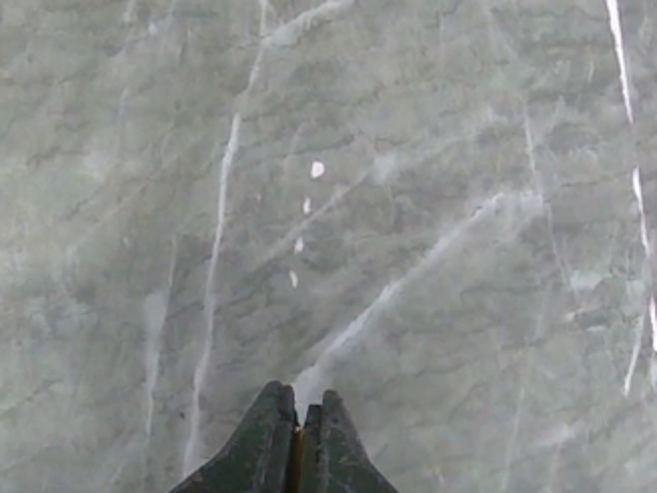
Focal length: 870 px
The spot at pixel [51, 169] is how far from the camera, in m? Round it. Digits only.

0.21

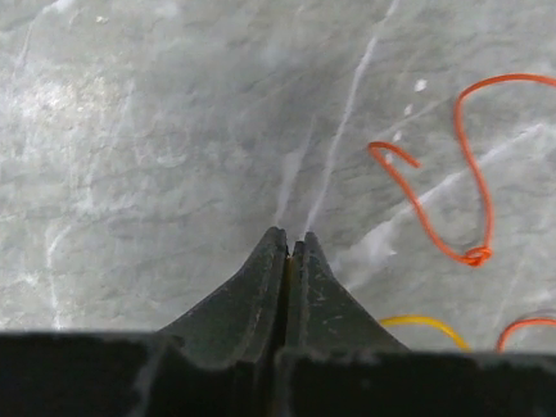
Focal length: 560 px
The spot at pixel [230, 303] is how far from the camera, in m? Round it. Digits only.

0.10

